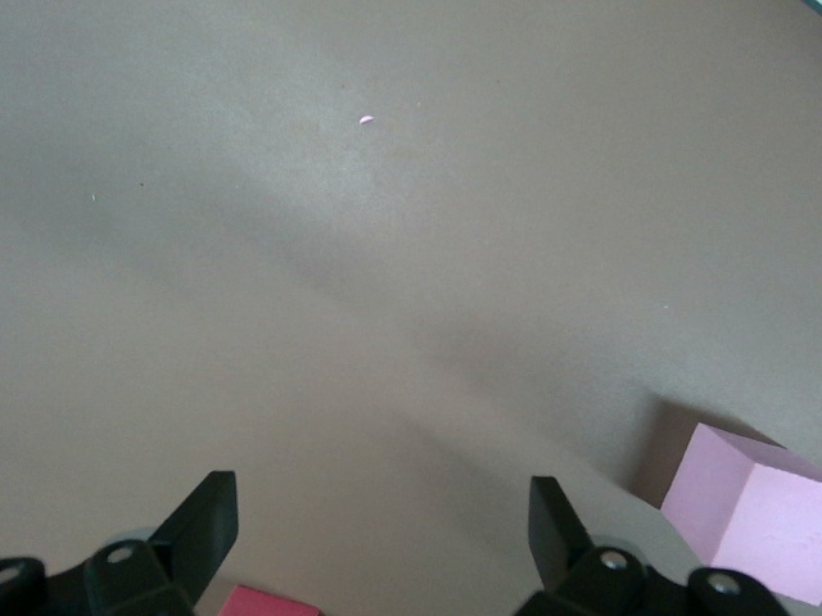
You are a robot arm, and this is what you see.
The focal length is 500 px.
Say whether the arm needs to shift left or right to align with the pink block at (743, 501).
right
How far does the hand need to go straight ahead to be even with the pink block at (743, 501)? Measure in cm.
Around 8.3cm forward.
How much up or down, in tool terms, separates the jaws' aim from the pink block at (743, 501)? Measure in cm.
A correction of 4.1cm down.
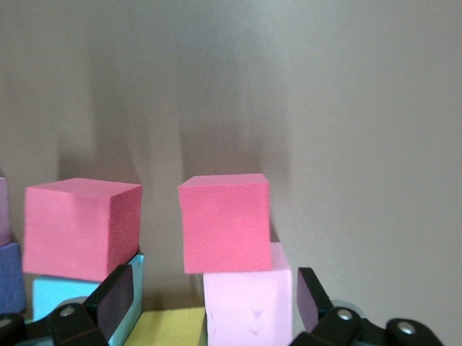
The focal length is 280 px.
Say whether the arm needs to shift left or right to align with the pink block at (82, 230).
left
How far does the hand need to go straight ahead to be even with the pale pink matte foam cube at (247, 304)? Measure in cm.
Around 2.3cm forward.
How much up or down, in tool terms, separates the jaws' aim from the pale pink matte foam cube at (247, 304)? Measure in cm.
A correction of 2.7cm down.
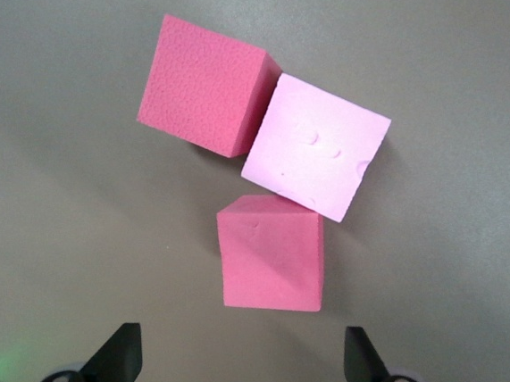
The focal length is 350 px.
Say whether the arm needs to shift left or right to align with the pale pink matte foam cube at (271, 238).
right
How far does the hand need to go straight ahead to be even with the pink block at (212, 82)? Measure in cm.
Around 3.5cm forward.
How much up or down, in tool terms, separates the jaws' aim from the pale pink matte foam cube at (271, 238)? Measure in cm.
A correction of 4.4cm up.
